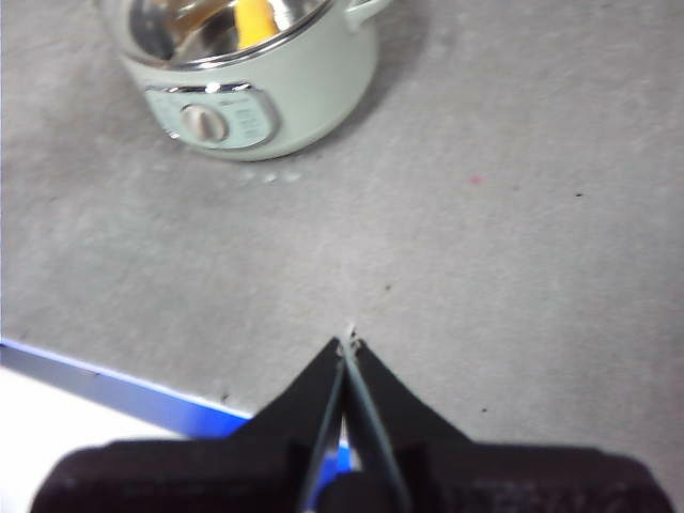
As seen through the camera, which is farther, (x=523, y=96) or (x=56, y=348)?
(x=523, y=96)

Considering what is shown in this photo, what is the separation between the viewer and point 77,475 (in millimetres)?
52

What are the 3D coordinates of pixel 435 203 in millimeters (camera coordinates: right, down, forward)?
(78, -47, 441)

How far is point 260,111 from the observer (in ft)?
1.350

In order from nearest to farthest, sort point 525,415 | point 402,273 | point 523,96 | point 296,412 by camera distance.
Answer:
point 296,412, point 525,415, point 402,273, point 523,96

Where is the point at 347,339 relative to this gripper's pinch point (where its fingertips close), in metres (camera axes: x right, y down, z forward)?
(-0.002, 0.045, 0.267)

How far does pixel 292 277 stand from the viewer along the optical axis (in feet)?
1.423

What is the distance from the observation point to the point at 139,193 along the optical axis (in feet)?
1.674

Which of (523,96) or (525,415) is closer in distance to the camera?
(525,415)

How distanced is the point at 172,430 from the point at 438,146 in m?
0.346

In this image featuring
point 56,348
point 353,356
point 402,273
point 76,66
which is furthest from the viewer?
point 76,66

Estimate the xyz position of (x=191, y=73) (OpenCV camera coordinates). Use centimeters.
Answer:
(-12.6, -14.4, 38.4)

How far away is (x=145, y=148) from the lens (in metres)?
0.539

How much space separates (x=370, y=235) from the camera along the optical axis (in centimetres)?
43.9

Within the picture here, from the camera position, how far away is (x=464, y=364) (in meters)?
0.372

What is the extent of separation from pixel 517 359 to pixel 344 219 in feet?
0.634

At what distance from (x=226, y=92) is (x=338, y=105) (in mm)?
109

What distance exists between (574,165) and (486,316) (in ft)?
0.541

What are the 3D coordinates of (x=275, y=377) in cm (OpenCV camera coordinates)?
(-6.2, 10.1, 39.5)

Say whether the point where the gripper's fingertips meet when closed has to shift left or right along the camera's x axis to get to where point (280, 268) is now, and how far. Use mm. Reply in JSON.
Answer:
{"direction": "left", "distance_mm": 64}

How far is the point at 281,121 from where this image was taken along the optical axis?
42.9cm

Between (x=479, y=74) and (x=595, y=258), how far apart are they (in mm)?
229

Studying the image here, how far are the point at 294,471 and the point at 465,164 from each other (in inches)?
16.71

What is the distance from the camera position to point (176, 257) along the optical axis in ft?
1.530

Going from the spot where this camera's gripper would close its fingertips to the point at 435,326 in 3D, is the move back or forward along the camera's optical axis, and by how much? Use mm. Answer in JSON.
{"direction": "forward", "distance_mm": 256}

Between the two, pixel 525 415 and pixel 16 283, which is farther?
pixel 16 283

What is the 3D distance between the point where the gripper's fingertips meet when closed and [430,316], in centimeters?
27.0
